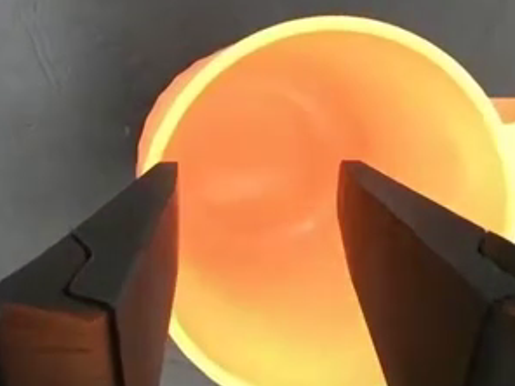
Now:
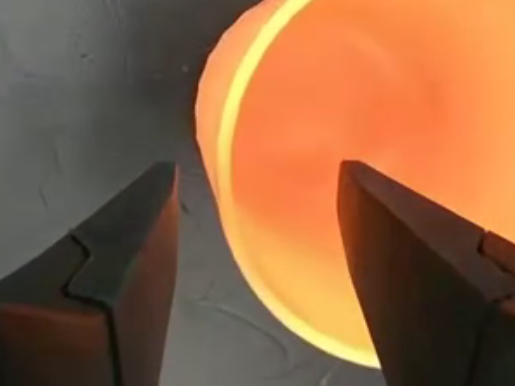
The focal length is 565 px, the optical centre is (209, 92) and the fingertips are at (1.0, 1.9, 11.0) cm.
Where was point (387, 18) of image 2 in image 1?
[306, 77]
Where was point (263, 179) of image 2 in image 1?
[203, 228]
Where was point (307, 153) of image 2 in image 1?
[246, 200]
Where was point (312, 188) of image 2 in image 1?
[251, 236]
